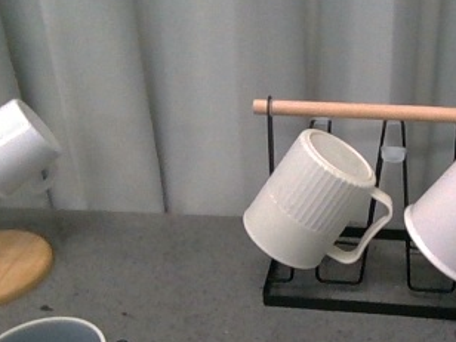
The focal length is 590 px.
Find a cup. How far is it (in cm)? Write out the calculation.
Position in the image: (320, 187)
Edge pixels: (282, 261), (361, 155)
Size in pixels = √((361 - 282)² + (261 - 155)²) = 132 px
Real size ≈ 11.2 cm
Distance from the camera = focal length · real size / size in pixels = 590 · 11.2 / 132 = 50.1 cm
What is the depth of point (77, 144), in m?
0.664
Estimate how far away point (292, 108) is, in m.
0.520
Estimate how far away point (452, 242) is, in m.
0.472
